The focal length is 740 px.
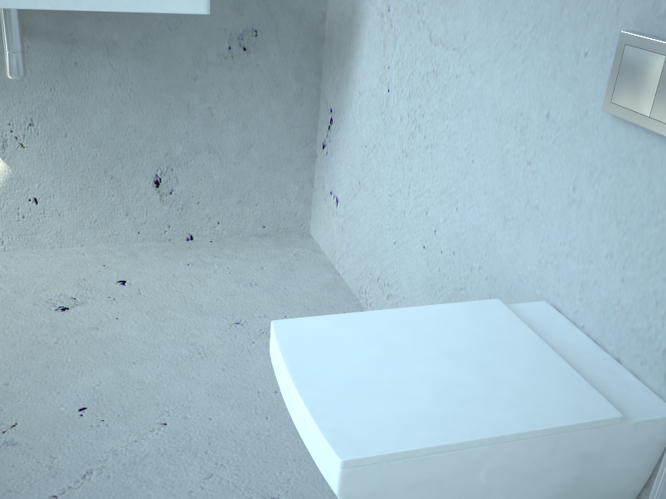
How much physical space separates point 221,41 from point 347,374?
129 centimetres

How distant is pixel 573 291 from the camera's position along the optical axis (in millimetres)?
1068

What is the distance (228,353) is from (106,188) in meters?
0.67

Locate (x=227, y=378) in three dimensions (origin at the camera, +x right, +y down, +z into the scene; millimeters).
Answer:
(-221, 271, 1534)

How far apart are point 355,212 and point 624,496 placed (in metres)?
1.06

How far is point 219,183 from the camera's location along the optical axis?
6.86ft

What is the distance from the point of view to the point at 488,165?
1263 mm

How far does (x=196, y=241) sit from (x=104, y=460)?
0.94 m

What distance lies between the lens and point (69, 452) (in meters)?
1.29

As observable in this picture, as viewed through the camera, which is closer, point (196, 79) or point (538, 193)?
point (538, 193)

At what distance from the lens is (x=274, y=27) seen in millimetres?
1957

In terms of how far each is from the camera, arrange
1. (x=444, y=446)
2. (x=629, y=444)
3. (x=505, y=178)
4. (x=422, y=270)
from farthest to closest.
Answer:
(x=422, y=270)
(x=505, y=178)
(x=629, y=444)
(x=444, y=446)

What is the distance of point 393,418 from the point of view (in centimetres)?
82

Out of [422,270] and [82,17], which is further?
[82,17]

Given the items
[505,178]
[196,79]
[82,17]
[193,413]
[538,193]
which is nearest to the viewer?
[538,193]

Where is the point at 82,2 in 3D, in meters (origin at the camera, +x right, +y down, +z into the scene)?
(-0.48, -0.48, 1.41)

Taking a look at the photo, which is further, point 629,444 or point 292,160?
point 292,160

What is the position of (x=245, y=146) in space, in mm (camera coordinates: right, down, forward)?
(-248, -291, 2069)

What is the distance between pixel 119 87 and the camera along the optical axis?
1891mm

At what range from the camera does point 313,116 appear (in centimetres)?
210

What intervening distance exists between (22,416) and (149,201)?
2.69ft

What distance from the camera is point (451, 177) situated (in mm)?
1388

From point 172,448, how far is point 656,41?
3.31 ft
